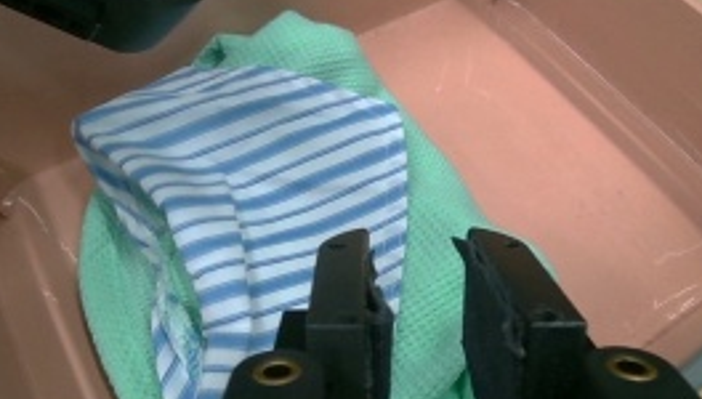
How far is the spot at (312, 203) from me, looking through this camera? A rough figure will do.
I'd say 19 cm.
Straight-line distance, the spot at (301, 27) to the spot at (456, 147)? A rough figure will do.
Around 7 cm, point to point.
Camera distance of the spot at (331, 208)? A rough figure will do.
I'd say 19 cm.
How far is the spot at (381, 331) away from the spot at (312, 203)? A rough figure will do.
11 cm
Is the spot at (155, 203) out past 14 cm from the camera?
yep
